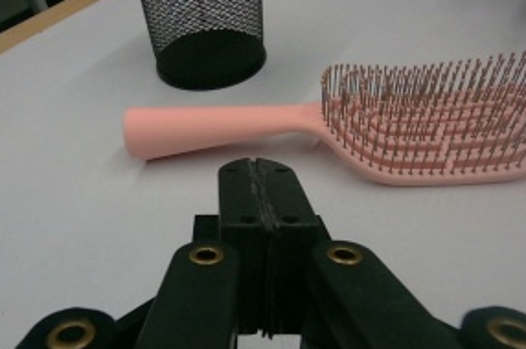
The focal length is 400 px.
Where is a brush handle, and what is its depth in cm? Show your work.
Pixel: (164, 131)
Edge pixels: (124, 134), (318, 128)
Size in pixels = √((318 - 124)² + (134 - 128)²) = 194 px
Actual size ≈ 10.4 cm
Depth = focal length × actual size / size in pixels = 400 × 10.4 / 194 = 21.4 cm
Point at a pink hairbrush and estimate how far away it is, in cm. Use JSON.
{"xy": [445, 122], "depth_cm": 21.3}
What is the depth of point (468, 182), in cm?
19.6
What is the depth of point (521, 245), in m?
0.171
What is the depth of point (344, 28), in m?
0.320
